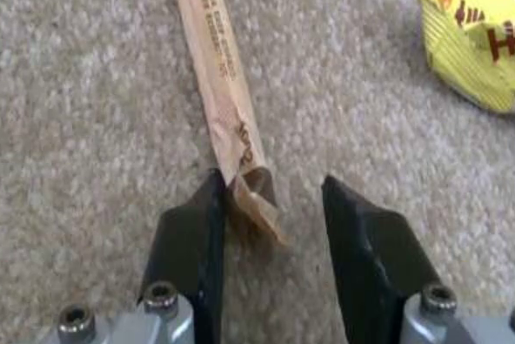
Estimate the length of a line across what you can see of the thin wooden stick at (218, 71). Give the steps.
True size ≈ 1.5 cm
Edge pixels: (197, 77), (241, 65)
Size in pixels = sqrt((241 - 197)^2 + (77 - 65)^2) = 46 px
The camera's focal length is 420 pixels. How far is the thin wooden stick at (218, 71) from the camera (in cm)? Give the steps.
Distance = focal length * true size / size in pixels = 420 * 1.5 / 46 = 13.7 cm
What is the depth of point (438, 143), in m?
0.177
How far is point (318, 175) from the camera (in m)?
0.149
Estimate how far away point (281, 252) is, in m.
0.132
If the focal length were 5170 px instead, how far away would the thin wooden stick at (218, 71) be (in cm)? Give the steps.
Distance = focal length * true size / size in pixels = 5170 * 1.5 / 46 = 168.6 cm
